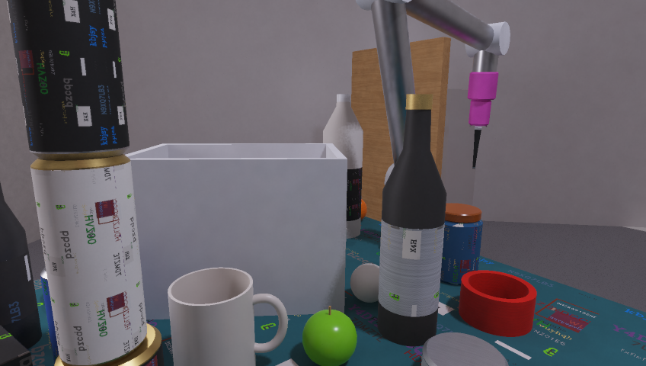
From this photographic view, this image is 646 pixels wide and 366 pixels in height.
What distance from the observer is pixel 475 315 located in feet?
1.623

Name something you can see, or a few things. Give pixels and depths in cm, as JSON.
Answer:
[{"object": "bottle", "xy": [412, 235], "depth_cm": 43.1}, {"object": "ball", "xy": [366, 282], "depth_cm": 53.5}, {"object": "jar", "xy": [461, 242], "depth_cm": 59.5}, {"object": "can", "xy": [91, 257], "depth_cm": 22.5}]

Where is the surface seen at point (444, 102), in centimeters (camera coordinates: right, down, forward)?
(61.6, -40.8, 190.2)

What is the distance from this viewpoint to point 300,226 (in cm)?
50.1

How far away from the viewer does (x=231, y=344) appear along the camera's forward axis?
37.4cm

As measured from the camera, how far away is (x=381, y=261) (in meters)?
0.471

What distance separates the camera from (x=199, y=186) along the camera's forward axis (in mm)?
480

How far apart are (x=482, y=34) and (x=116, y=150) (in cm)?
78.7

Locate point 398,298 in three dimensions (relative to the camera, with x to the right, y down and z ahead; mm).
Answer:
(91, 139, 452)

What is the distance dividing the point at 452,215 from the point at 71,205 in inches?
20.40

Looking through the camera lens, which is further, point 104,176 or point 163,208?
point 163,208

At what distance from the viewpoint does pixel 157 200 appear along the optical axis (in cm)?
48.0

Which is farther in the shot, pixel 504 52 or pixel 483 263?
pixel 504 52

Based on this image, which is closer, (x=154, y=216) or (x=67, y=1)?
(x=67, y=1)

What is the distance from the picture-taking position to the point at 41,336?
0.472 metres

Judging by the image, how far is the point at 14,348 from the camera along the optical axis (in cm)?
31.3

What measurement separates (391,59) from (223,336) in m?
0.477

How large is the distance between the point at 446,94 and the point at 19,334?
1.865 meters
